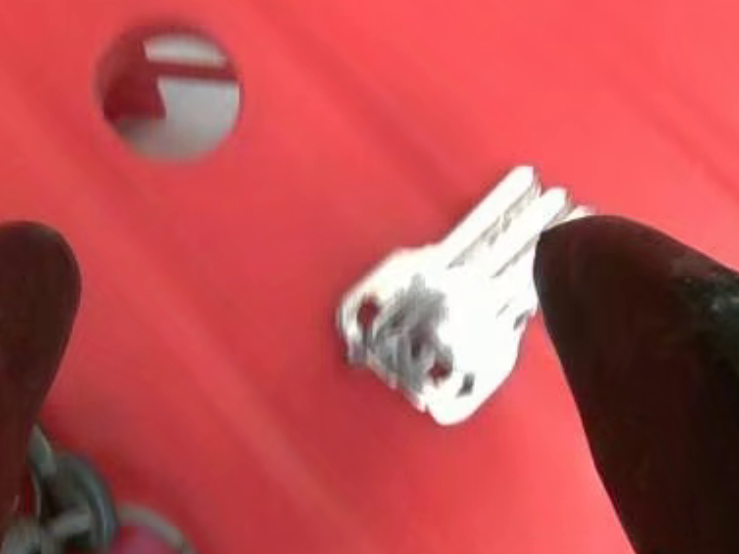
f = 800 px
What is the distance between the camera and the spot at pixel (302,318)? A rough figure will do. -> 0.14 m
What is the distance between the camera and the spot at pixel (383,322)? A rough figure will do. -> 0.14 m
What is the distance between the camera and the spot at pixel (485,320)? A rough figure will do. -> 0.14 m
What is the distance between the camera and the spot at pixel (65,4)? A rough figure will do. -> 0.16 m
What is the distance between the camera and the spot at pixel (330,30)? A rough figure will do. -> 0.16 m
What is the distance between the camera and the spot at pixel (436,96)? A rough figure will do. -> 0.15 m
